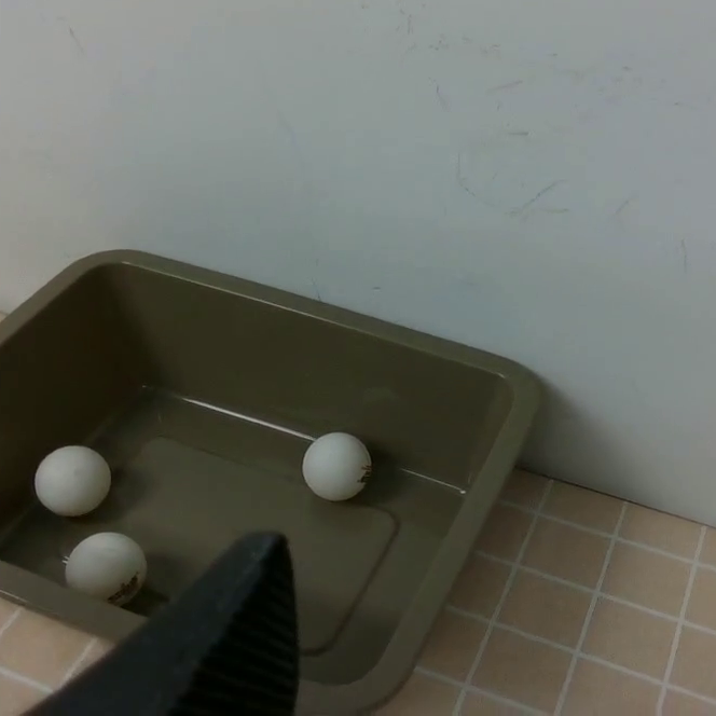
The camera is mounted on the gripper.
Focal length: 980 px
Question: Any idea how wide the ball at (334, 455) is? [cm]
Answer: 3.8 cm.

